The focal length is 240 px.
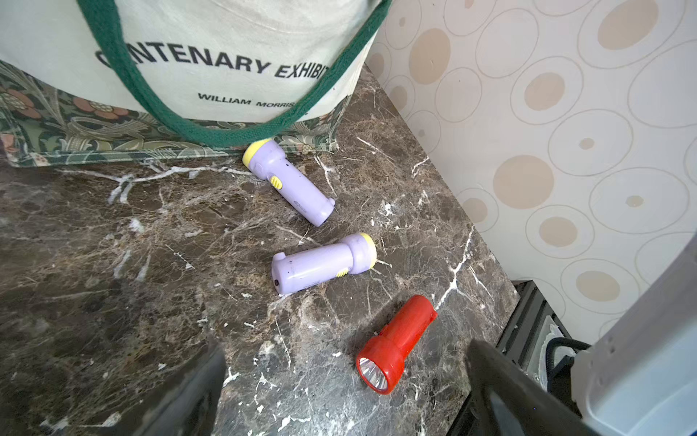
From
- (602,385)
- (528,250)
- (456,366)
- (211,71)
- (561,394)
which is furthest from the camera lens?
(528,250)

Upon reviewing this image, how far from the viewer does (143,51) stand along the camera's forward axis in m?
0.14

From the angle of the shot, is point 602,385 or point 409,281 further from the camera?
point 409,281

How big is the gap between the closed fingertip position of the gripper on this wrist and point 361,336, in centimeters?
20.9

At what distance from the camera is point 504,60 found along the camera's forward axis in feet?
1.54

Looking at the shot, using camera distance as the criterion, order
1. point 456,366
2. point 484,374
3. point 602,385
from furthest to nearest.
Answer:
point 456,366 → point 602,385 → point 484,374

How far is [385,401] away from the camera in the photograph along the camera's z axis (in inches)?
10.56

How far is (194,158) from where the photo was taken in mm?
283

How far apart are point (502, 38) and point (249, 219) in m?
0.55

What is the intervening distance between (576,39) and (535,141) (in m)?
0.15

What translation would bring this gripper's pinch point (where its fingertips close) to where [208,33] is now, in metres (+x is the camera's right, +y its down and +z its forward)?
(-0.078, -0.148, 0.043)

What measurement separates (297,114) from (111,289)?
0.21 m

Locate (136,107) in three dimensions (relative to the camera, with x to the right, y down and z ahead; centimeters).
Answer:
(-16.0, -7.9, 18.7)

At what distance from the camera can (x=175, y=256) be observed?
0.23 meters

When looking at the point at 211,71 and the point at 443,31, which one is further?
the point at 443,31

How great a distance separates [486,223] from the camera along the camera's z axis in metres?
0.57

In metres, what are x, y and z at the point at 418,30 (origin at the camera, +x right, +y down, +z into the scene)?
(0.172, -0.409, 0.567)

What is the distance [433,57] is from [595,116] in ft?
1.06

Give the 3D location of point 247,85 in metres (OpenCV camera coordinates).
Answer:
(-0.073, -0.092, 0.182)

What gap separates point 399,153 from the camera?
49.9cm

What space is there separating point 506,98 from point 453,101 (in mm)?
105

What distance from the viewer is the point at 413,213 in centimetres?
43.5

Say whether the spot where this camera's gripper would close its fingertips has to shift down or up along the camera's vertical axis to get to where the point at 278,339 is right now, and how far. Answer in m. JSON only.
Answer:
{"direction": "down", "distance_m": 0.063}

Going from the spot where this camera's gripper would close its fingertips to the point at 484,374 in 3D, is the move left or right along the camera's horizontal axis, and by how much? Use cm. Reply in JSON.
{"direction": "right", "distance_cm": 4.8}

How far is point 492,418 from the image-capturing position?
0.08m

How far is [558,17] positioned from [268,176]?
1.735 ft

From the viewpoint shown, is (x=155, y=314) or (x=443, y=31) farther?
(x=443, y=31)
